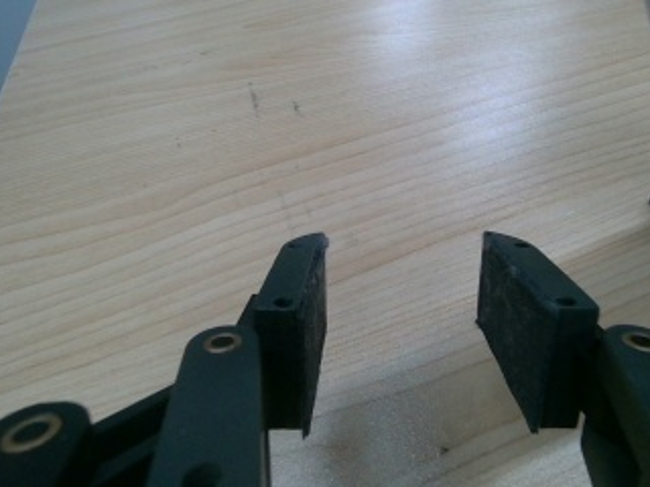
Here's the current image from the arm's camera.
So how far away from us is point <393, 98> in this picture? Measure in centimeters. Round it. Approximately 23 centimeters.
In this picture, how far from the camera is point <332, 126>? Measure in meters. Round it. Roughly 0.22 meters from the viewpoint.
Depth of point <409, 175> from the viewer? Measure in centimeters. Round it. Roughly 19 centimeters from the viewpoint.
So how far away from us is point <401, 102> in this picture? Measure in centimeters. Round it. About 23 centimeters from the camera.
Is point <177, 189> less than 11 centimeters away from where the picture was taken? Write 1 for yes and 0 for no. 0
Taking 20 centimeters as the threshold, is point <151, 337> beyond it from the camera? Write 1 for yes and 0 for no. 0
